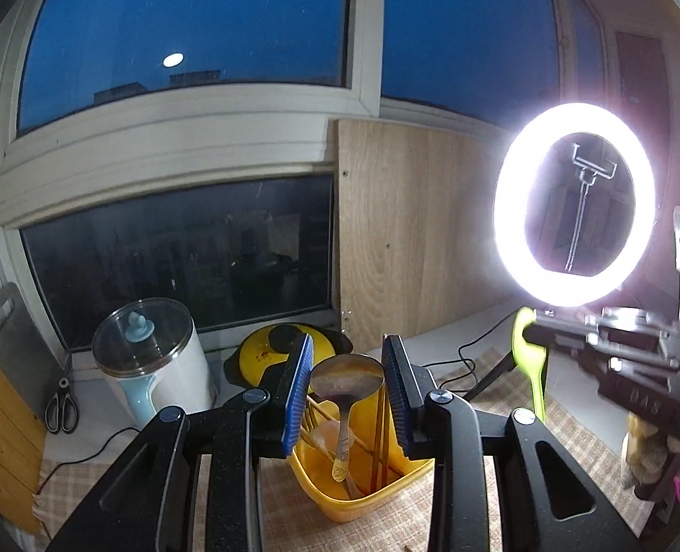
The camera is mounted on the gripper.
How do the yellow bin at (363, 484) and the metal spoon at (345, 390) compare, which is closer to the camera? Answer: The metal spoon is closest.
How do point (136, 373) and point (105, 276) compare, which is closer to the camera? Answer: Point (136, 373) is closest.
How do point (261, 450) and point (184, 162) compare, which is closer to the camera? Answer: Point (261, 450) is closest.
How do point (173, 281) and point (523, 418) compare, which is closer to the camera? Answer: Point (523, 418) is closest.
